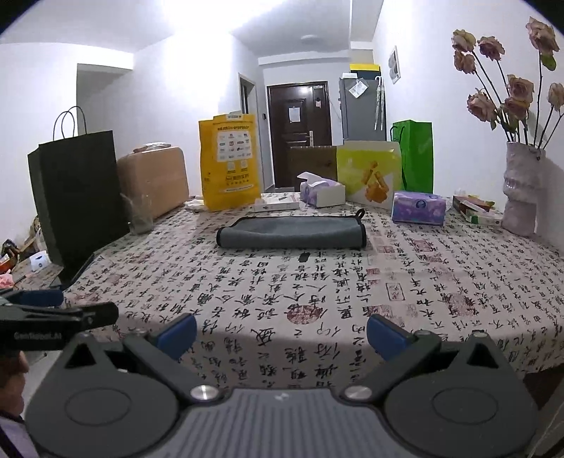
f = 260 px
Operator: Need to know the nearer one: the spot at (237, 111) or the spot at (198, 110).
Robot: spot at (198, 110)
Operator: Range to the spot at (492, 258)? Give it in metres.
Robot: 0.39
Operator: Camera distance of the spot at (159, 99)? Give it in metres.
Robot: 2.73
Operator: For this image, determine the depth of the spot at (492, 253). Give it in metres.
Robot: 0.41
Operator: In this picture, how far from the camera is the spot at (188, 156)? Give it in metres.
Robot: 3.01
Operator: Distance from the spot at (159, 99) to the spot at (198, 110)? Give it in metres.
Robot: 0.66
